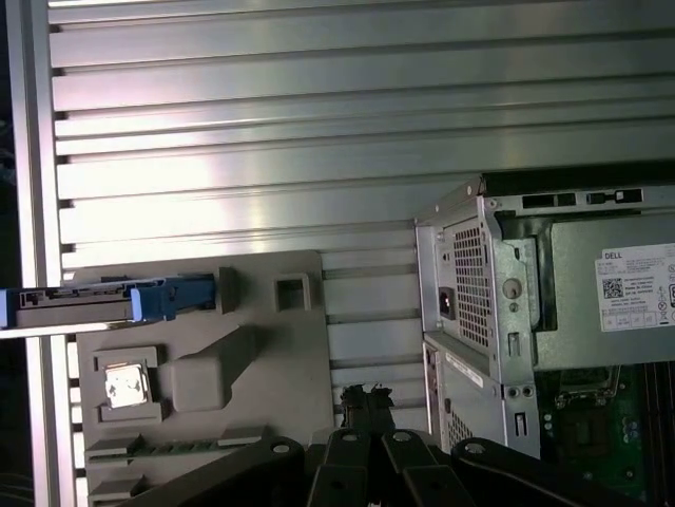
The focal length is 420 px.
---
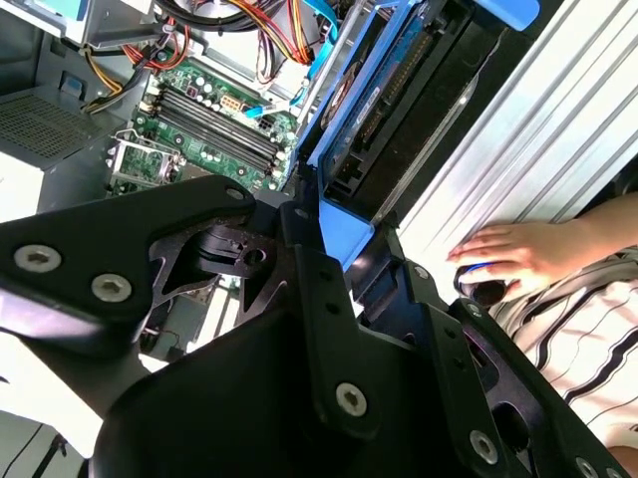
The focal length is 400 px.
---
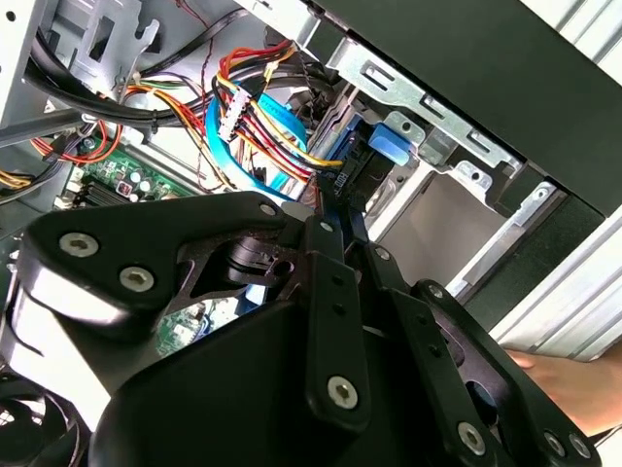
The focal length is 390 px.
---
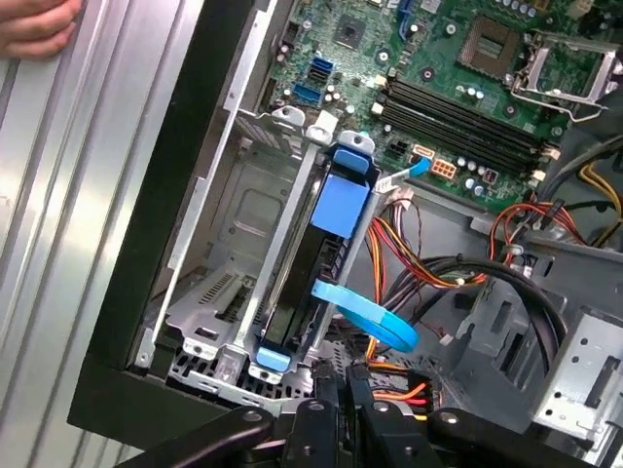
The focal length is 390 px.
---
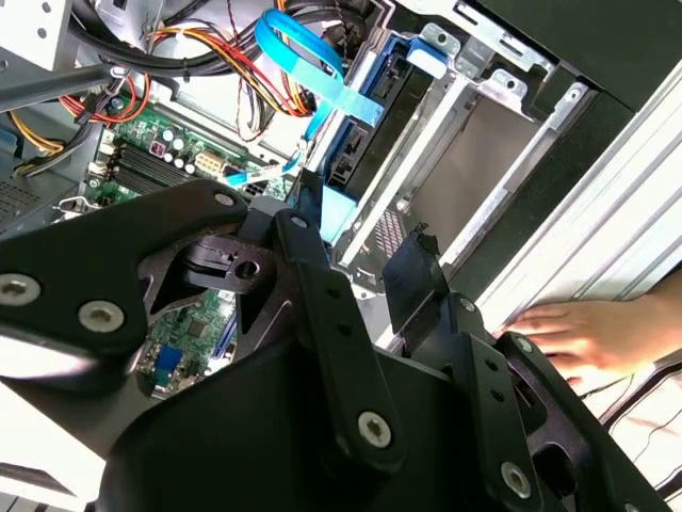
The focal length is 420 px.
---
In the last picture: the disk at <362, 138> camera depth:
0.19 m
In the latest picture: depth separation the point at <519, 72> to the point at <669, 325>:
0.23 m
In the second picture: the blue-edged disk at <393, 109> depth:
0.14 m
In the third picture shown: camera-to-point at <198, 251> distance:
0.09 m
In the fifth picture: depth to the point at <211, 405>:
0.06 m
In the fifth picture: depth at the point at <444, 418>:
0.08 m
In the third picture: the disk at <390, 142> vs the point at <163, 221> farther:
The disk at <390, 142>
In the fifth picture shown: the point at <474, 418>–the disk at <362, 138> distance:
0.14 m
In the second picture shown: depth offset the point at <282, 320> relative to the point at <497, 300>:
-0.41 m
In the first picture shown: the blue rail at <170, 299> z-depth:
0.24 m
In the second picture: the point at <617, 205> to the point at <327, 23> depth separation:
0.13 m
